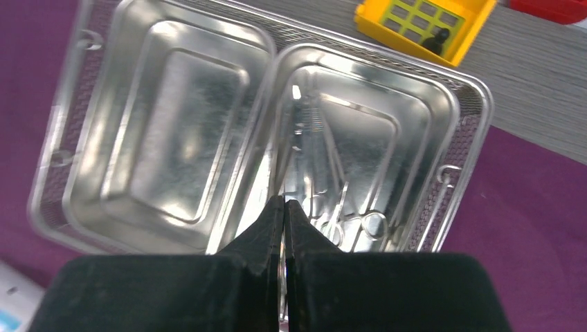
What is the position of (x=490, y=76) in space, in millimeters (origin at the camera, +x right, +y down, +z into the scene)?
(190, -89, 281)

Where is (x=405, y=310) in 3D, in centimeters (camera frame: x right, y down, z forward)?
(1.2, 1.4, 3.0)

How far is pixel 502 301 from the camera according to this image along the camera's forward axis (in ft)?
0.95

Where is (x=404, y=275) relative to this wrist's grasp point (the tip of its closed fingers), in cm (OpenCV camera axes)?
(1.6, -0.6, -11.7)

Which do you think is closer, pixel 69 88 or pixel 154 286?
pixel 154 286

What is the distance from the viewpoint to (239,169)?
31.0 centimetres

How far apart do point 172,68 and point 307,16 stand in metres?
0.15

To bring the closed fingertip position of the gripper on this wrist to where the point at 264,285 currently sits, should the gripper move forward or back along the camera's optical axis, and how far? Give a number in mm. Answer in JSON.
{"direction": "back", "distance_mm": 103}

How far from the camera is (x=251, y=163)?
0.31m

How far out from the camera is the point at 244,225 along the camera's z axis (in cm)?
31.3

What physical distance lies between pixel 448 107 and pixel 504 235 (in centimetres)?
14.4

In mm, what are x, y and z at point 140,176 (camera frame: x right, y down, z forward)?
(-163, 8, 325)

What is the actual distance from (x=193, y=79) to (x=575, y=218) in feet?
1.30

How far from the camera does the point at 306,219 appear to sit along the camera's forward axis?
0.369 feet

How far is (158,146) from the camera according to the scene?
0.32 meters

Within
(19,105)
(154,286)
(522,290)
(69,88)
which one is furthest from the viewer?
(19,105)

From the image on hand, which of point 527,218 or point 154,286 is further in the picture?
point 527,218

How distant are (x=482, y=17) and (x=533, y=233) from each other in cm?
20.5

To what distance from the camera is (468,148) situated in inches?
8.94

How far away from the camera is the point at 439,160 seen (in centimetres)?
24.2

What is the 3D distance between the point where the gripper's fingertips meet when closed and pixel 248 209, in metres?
0.17

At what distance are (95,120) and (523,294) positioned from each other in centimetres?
44.8

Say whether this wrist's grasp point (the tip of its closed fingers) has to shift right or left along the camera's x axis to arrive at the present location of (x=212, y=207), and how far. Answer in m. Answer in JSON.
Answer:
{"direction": "left", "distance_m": 0.079}

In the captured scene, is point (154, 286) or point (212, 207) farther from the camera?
point (212, 207)

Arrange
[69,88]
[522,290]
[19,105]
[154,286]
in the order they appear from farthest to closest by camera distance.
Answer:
[19,105], [522,290], [69,88], [154,286]

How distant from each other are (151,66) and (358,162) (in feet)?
0.79

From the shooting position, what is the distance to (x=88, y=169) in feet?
0.99
